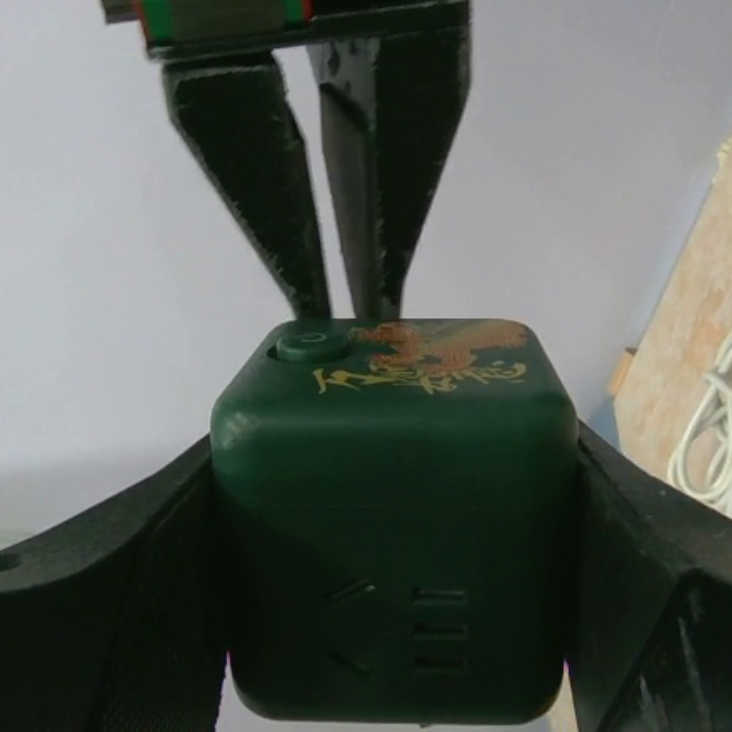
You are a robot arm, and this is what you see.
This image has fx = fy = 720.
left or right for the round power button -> Left.
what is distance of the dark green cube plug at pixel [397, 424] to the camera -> 102 mm.
